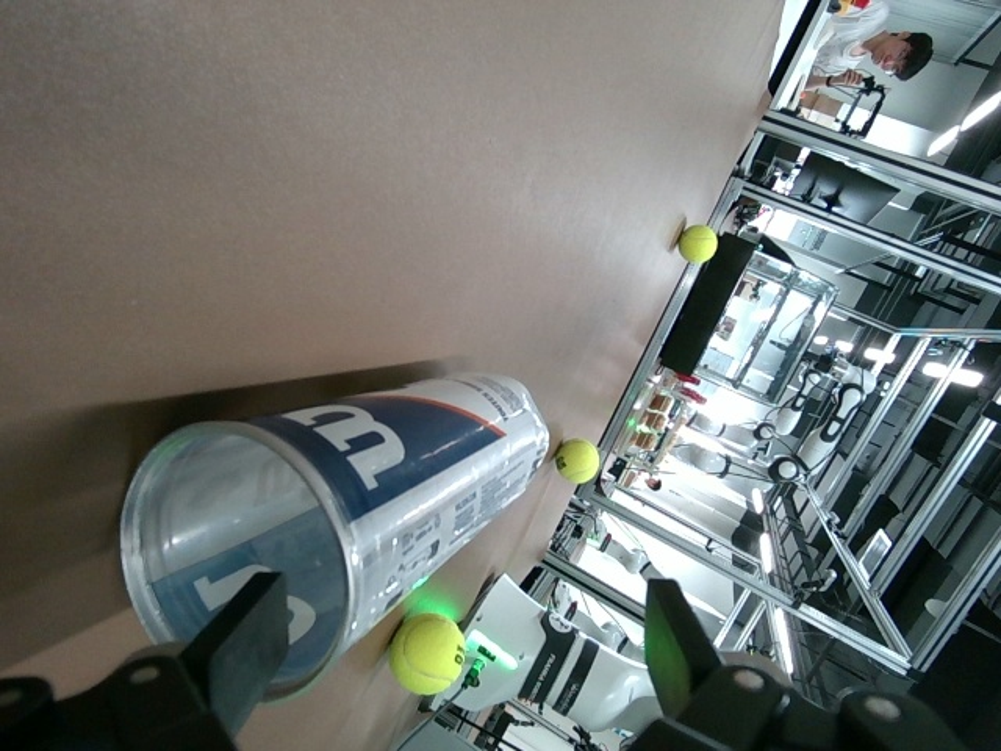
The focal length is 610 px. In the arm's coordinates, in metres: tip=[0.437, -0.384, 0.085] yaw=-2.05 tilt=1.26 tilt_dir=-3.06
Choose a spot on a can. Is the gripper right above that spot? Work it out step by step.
Can: at (358, 515)
Where the gripper would land: (371, 552)
Offset right in the picture ≈ 0.005 m, ignoring height (the point only appears left of the landing spot because of the viewpoint)
Offset up in the picture ≈ 0.009 m
Picture right, in the arm's axes = (cos(yaw), sin(yaw)) = (cos(-2.05), sin(-2.05)) = (-0.461, -0.887)
Picture up, in the arm's axes = (-sin(yaw), cos(yaw)) = (0.887, -0.461)
Move = offset right × picture right + offset up × picture up = 0.005 × (-0.461, -0.887) + 0.009 × (0.887, -0.461) = (0.006, -0.009) m
New position = tip + move = (0.437, -0.384) + (0.006, -0.009) = (0.443, -0.393) m
Length of the move = √(0.006² + (-0.009)²) = 0.011 m
Lined up (within 0.02 m)? 0.011 < 0.02, so yes
